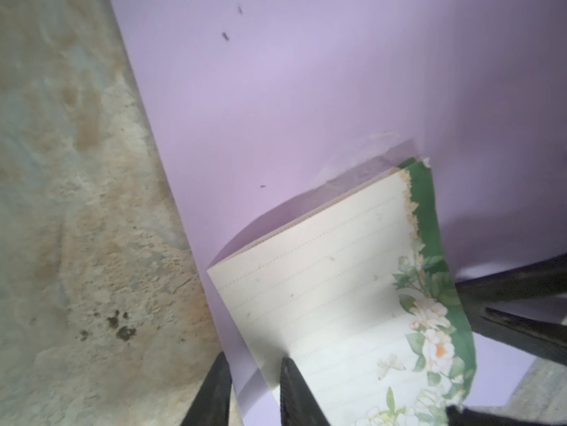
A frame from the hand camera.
Estimate the distance that separates the surface at (174,329) and the surface at (33,164).
~0.068 m
Estimate the distance that separates the surface at (65,376) and the surface at (460,33).
~0.171 m
Estimate the distance that separates the surface at (237,59) and the surface at (424,347).
~0.124 m
What's the distance from my viewpoint to the surface at (174,329)?
~0.083 m
Is the surface at (424,347) farther from the camera than the surface at (33,164)? Yes or no?
Yes
Is the separation between the surface at (460,33) and the camera under 0.21 m? Yes or no?
Yes
Work out how far the surface at (237,59) is from the camera's viewpoint.
~0.071 m
